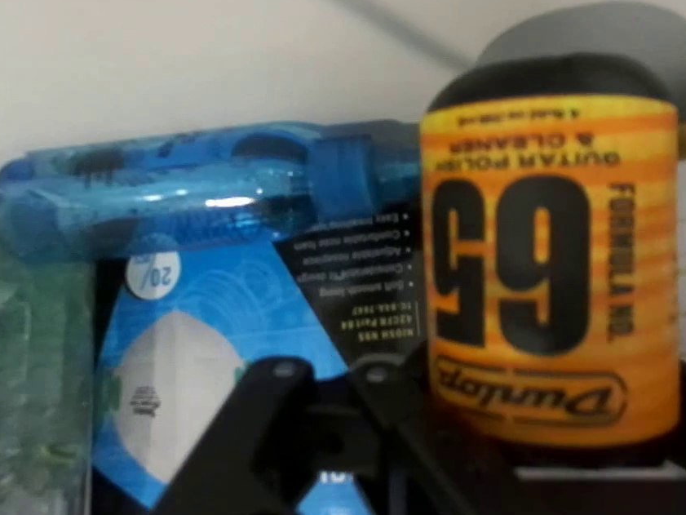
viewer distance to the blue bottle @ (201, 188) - 16.3 centimetres
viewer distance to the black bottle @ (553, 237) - 10.5 centimetres
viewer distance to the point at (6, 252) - 19.4 centimetres
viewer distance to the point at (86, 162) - 17.1 centimetres
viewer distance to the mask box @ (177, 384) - 20.4 centimetres
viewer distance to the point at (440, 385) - 12.3 centimetres
